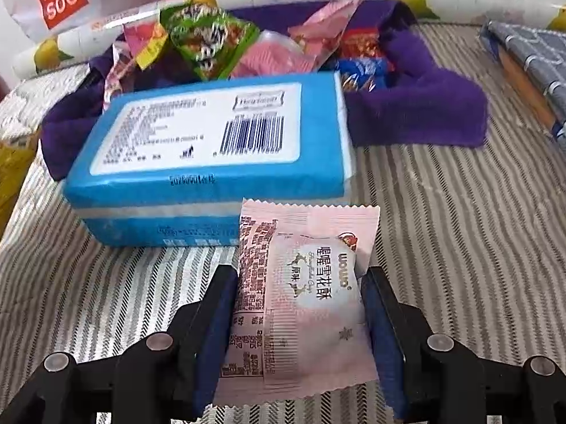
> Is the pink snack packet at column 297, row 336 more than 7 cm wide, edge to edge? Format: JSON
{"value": false}
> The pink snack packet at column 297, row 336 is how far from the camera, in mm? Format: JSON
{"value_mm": 96}
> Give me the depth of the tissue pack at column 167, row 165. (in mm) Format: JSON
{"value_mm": 162}
